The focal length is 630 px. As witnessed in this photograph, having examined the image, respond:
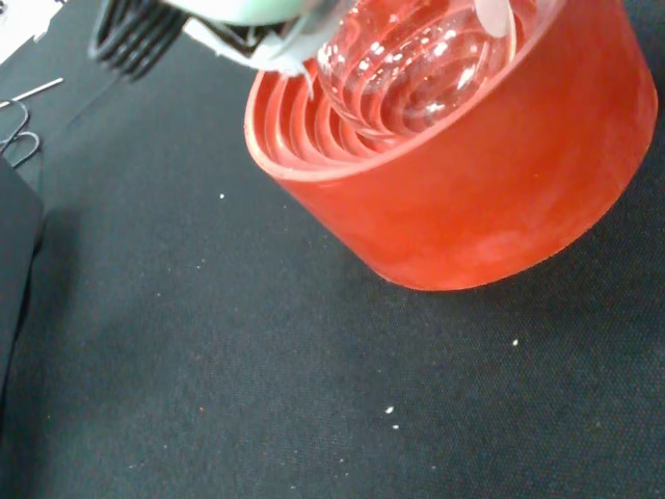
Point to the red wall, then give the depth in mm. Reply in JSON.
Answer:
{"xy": [488, 198], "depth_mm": 135}

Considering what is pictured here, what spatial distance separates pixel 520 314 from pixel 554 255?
0.054 feet

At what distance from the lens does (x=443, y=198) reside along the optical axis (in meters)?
0.13

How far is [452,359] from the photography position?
0.498 feet

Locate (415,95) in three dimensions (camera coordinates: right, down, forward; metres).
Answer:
(0.020, -0.039, 0.159)

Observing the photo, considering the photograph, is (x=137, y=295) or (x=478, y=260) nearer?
(x=478, y=260)

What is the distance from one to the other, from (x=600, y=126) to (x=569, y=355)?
0.161ft

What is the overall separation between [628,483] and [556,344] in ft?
0.10

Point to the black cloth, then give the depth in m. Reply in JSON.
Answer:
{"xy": [208, 365], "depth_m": 0.206}

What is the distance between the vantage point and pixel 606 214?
148 mm

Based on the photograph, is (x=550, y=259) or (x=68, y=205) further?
(x=68, y=205)

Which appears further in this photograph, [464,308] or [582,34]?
[464,308]

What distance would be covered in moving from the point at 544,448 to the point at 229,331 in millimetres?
113

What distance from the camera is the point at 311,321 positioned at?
18.8 centimetres

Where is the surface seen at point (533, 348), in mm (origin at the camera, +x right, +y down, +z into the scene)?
(44, 22, 141)

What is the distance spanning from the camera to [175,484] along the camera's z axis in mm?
185

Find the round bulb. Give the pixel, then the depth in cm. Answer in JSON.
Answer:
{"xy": [416, 62], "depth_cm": 15.5}

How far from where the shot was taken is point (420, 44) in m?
0.15

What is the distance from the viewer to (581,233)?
0.485 ft

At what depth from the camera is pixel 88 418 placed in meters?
0.23
